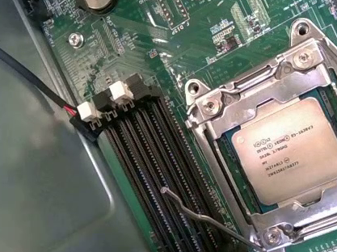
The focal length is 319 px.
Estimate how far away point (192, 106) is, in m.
0.155
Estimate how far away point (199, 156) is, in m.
0.161
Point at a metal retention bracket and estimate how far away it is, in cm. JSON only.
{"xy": [303, 82], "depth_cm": 13.8}
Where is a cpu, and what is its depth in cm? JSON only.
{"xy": [293, 153], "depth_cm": 14.3}
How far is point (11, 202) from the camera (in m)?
0.117
